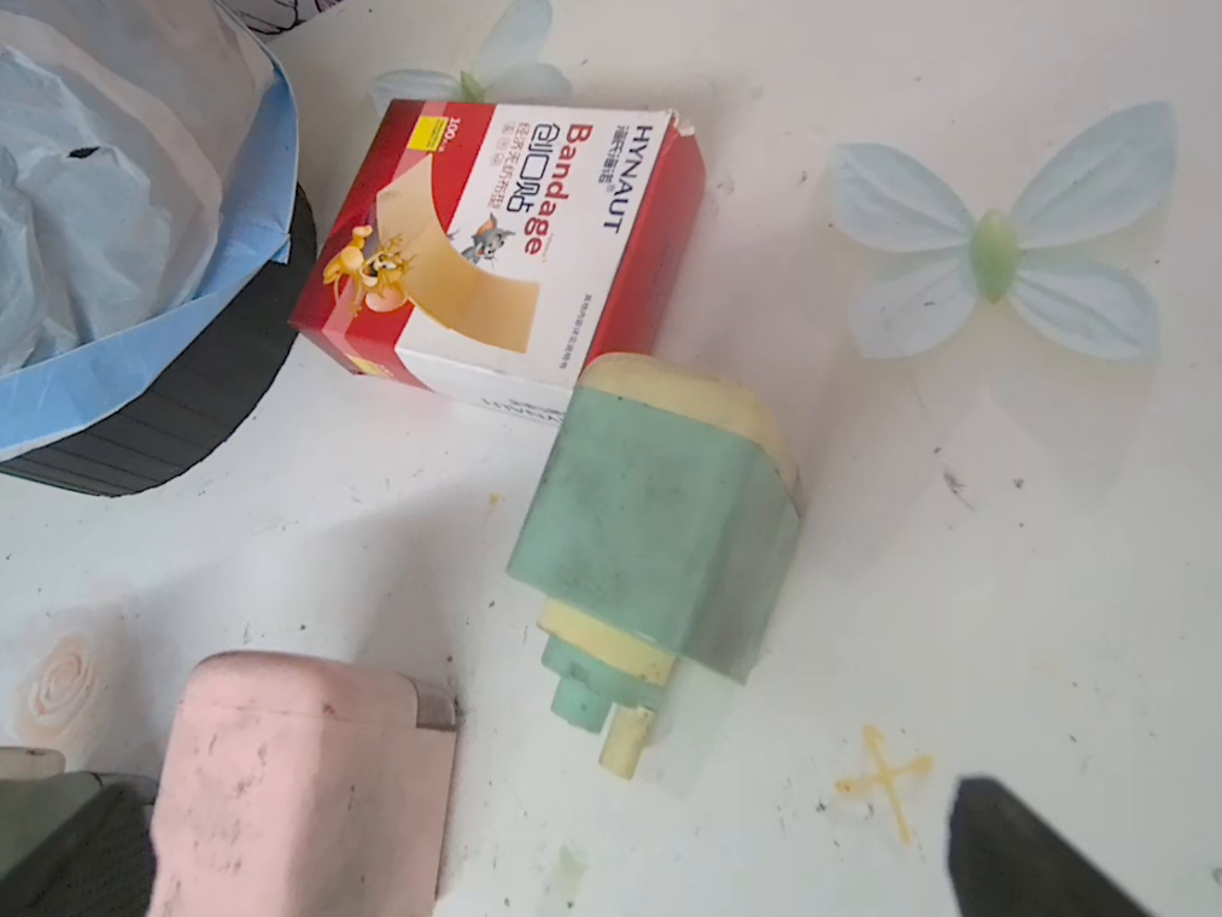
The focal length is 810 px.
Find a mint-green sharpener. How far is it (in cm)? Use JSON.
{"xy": [658, 539], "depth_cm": 18.9}
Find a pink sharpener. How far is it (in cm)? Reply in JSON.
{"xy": [296, 830], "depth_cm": 20.0}
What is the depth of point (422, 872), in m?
0.241
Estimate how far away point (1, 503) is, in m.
0.407
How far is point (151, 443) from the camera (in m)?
0.348
